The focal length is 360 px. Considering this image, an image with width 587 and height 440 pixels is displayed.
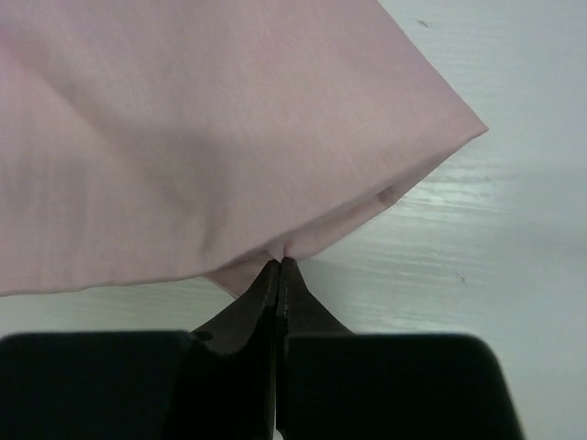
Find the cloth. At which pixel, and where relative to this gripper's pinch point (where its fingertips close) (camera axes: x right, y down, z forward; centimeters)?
[202, 128], offset (-3.1, -5.5, -1.0)

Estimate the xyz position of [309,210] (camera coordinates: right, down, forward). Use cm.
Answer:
(0.5, -0.5, 13.7)

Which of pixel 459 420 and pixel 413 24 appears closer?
pixel 459 420

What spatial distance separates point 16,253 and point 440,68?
18.6 centimetres

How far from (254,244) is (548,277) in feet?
0.386

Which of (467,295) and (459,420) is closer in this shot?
(459,420)

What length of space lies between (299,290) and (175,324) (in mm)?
70

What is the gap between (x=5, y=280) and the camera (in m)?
0.149

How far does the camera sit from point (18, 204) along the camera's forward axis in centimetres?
14.8

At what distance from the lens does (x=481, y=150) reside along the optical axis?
0.459ft

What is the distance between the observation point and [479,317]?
0.145 metres

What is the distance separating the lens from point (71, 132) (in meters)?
0.144

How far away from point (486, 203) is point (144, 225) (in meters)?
0.136

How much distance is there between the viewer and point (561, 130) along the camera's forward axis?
0.139m

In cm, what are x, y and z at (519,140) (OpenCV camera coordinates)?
(8.7, -3.2, 14.0)

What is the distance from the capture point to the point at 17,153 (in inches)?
5.73

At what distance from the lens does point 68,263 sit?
0.485 ft
